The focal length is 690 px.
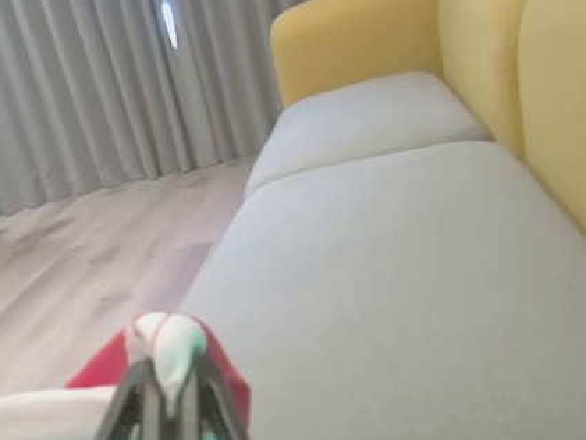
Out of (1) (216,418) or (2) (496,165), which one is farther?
(2) (496,165)

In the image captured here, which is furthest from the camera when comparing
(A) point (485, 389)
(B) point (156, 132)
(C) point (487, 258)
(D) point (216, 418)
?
(B) point (156, 132)

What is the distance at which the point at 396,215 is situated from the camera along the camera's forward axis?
1.109 m

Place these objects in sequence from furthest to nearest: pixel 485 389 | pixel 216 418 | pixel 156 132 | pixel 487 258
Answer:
1. pixel 156 132
2. pixel 487 258
3. pixel 485 389
4. pixel 216 418

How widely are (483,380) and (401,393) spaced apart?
0.234ft

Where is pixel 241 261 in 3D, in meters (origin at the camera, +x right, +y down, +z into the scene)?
(-0.081, 0.064, 1.080)

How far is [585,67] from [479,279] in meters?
0.381

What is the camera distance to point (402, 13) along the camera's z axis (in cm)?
265.5

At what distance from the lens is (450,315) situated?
761mm

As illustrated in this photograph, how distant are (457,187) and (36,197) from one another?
3237 millimetres

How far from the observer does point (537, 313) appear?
74.1cm

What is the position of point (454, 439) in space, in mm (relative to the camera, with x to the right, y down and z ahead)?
(132, 181, 575)

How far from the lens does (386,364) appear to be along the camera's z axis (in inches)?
26.94

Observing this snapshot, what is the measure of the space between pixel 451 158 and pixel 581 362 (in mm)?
778

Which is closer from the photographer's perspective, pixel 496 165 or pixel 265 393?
pixel 265 393

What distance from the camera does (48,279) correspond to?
2464 millimetres

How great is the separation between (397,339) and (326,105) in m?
1.638

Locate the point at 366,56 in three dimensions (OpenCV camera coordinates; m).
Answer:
(0.255, -0.590, 2.730)

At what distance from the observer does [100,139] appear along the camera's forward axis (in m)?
3.798

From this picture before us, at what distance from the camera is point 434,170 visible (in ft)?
4.373

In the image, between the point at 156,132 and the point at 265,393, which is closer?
the point at 265,393

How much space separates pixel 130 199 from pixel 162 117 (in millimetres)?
565

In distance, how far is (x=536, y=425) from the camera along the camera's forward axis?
1.895ft
